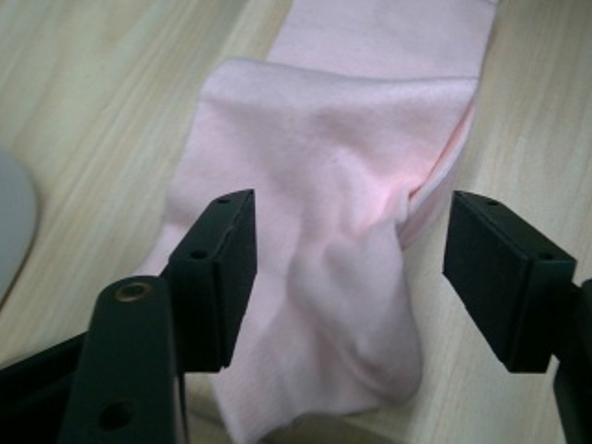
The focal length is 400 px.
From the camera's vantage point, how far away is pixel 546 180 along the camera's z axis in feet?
0.457

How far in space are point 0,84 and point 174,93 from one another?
0.067m

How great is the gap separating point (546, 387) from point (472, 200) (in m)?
0.075

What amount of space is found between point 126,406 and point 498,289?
0.067 meters

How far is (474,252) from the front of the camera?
0.285ft

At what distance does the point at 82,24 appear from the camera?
0.548ft

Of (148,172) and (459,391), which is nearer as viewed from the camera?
(459,391)

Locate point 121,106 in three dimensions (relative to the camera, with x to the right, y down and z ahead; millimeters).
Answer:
(-66, -44, 156)

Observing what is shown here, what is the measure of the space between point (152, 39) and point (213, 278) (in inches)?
5.12

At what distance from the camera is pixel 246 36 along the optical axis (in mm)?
162

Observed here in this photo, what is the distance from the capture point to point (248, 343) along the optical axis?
0.105 meters

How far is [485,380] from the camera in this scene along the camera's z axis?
12.3 cm

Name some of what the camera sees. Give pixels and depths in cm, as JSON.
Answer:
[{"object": "sock", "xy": [341, 167], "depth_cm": 11.2}]

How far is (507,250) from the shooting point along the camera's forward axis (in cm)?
7.4

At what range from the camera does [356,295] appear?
0.105m

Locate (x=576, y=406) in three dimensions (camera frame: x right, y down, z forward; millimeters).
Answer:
(47, 31, 64)

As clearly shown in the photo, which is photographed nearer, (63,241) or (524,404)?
(524,404)

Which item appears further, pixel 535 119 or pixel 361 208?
pixel 535 119
